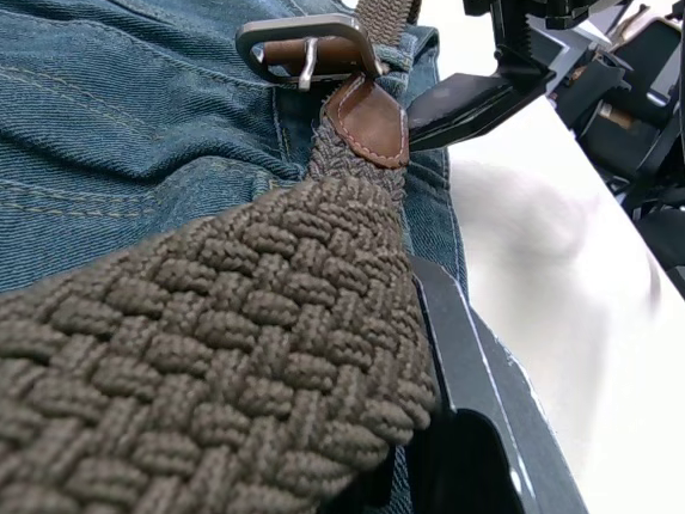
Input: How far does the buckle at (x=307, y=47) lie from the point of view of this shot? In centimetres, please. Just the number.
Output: 12.5
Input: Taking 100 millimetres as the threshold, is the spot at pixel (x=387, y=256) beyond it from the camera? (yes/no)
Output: no
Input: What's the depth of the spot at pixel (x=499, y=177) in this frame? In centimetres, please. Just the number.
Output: 24.3
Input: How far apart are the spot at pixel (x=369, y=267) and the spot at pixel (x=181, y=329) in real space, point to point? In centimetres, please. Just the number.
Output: 2.6
